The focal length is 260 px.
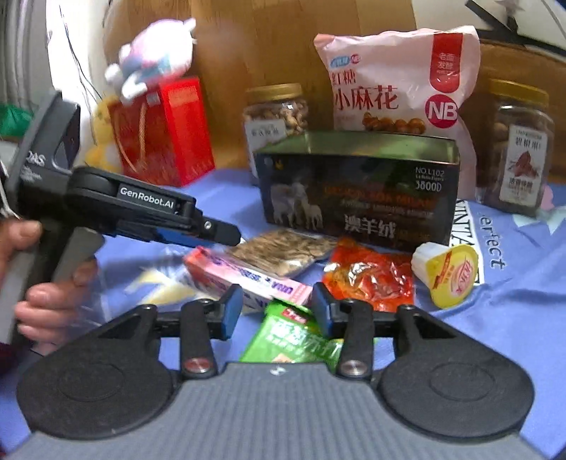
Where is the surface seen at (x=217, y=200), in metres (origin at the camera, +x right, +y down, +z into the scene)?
(-0.085, -0.040, 0.376)

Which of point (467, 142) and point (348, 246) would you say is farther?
point (467, 142)

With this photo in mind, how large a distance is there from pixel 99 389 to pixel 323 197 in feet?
0.77

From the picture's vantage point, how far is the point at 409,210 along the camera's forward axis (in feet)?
0.67

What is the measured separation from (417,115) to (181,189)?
395mm

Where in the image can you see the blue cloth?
(513, 318)

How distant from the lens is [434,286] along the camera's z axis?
150 mm

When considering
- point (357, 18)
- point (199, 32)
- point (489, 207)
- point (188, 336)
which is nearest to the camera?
point (188, 336)

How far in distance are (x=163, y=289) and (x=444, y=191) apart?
258 millimetres

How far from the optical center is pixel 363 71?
28.7 centimetres

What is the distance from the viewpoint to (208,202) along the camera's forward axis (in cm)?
37.5

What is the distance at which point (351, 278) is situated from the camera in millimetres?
184

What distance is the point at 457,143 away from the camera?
0.848 feet

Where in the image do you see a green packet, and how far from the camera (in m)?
[294, 340], 0.121 m

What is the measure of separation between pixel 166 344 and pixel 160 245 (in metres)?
0.14

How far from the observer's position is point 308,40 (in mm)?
347

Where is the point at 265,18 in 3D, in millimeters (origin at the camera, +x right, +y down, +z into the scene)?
(-18, -360, 348)

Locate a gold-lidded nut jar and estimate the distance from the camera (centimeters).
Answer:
[276, 113], 35.7 centimeters

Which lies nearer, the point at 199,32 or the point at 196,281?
the point at 196,281

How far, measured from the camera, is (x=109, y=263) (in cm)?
26.4
